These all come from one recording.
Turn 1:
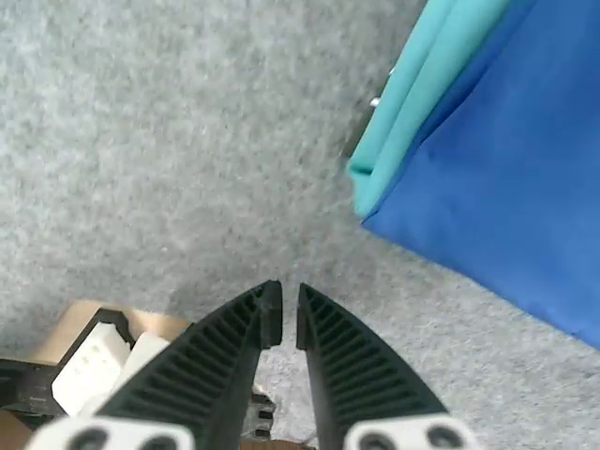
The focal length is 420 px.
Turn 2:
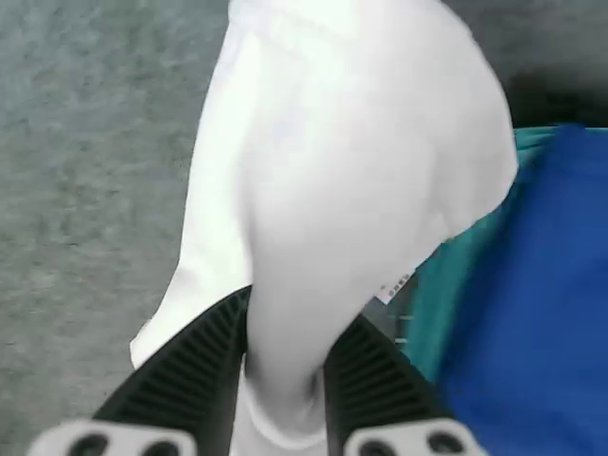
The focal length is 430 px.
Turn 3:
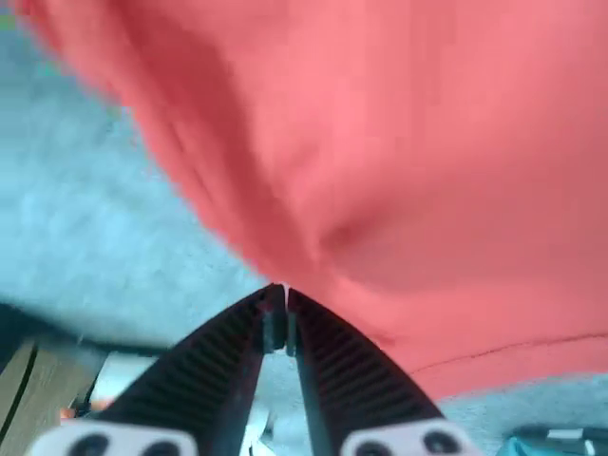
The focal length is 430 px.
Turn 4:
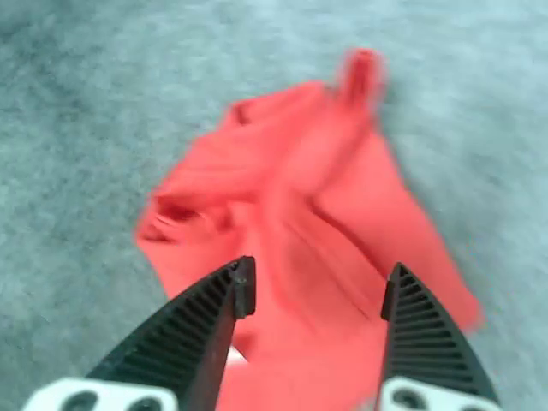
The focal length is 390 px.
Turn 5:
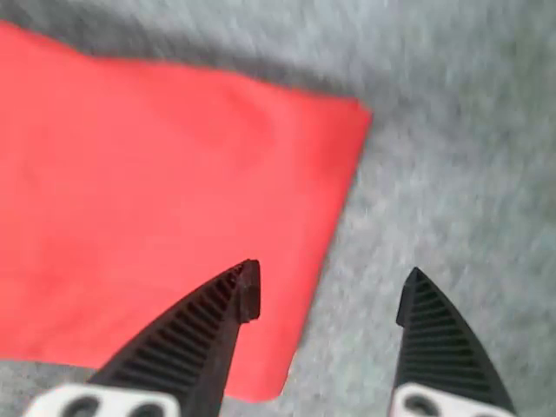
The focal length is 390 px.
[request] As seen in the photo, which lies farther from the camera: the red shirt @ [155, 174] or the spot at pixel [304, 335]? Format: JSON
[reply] {"result": "spot at pixel [304, 335]"}
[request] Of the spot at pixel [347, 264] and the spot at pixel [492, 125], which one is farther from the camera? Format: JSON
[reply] {"result": "spot at pixel [347, 264]"}
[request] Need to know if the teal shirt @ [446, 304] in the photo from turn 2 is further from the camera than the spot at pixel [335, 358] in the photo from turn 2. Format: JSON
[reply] {"result": true}
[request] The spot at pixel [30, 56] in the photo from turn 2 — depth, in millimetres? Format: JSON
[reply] {"result_mm": 226}
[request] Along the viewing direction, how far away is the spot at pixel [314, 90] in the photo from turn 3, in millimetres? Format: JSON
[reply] {"result_mm": 99}
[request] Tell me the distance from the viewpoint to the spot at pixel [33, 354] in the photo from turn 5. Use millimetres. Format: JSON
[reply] {"result_mm": 217}
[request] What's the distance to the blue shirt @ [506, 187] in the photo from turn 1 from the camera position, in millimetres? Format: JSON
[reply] {"result_mm": 165}
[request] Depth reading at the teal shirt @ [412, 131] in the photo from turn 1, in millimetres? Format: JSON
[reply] {"result_mm": 171}
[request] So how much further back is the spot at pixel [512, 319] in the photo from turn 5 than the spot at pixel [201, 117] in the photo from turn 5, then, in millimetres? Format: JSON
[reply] {"result_mm": 30}
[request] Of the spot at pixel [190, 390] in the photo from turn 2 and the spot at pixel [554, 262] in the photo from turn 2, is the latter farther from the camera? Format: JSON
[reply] {"result": true}
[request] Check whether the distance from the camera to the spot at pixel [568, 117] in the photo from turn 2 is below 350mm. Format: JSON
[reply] {"result": true}
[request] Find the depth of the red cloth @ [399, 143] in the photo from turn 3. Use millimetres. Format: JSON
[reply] {"result_mm": 105}
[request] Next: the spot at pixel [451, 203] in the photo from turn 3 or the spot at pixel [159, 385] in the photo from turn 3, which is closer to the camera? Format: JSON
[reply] {"result": "spot at pixel [159, 385] in the photo from turn 3"}
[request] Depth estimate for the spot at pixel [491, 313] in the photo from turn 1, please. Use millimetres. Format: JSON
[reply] {"result_mm": 243}
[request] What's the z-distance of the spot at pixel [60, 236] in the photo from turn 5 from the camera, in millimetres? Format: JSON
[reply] {"result_mm": 192}
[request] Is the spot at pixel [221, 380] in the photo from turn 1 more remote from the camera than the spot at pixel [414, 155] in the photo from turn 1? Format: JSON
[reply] {"result": false}
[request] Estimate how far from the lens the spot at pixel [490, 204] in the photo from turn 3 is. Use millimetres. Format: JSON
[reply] {"result_mm": 113}
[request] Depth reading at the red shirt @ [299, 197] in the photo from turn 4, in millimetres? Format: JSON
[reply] {"result_mm": 186}
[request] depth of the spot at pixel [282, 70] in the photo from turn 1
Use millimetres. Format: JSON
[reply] {"result_mm": 188}
